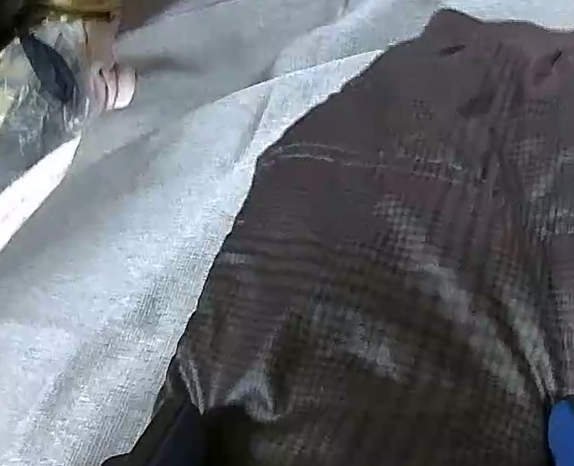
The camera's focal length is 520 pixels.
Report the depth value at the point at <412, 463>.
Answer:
3.9 inches
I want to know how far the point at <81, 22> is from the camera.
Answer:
16.1 inches
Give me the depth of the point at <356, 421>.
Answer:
4.3 inches
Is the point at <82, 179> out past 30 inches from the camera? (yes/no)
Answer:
no
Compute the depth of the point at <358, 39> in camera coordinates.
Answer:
12.7 inches
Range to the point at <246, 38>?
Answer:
14.0 inches
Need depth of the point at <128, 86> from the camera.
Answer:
15.2 inches
